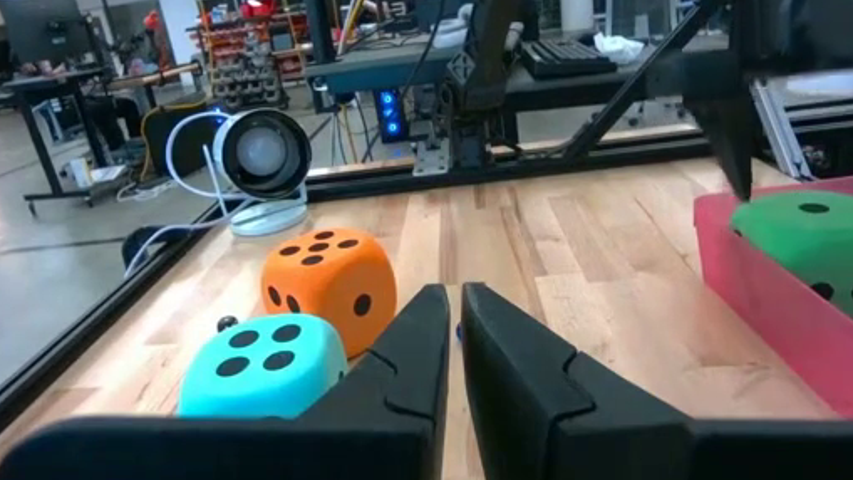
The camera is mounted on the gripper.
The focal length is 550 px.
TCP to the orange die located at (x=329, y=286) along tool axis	24.7 cm
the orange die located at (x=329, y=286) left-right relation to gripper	left
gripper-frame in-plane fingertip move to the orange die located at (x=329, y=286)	6.5 cm left, then 12.8 cm down
